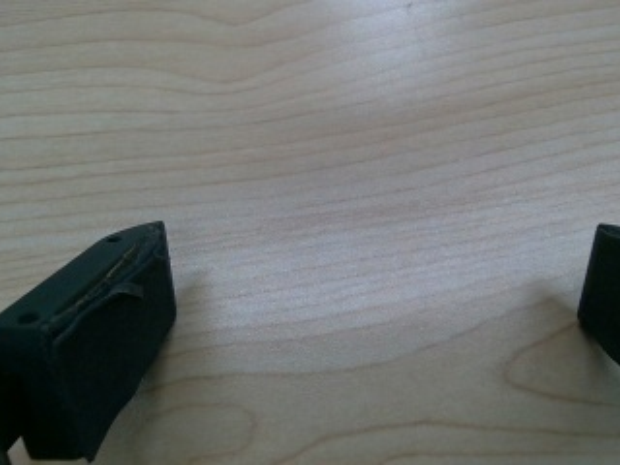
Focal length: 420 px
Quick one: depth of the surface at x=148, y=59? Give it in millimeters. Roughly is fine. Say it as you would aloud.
one hundred thirty-one millimetres
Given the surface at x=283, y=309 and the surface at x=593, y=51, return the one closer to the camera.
the surface at x=283, y=309
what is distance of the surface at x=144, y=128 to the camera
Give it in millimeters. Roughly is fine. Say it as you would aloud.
one hundred twenty millimetres
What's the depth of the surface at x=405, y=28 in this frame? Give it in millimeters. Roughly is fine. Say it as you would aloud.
one hundred thirty-two millimetres
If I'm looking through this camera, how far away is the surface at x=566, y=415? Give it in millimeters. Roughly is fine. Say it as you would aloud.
eighty-three millimetres
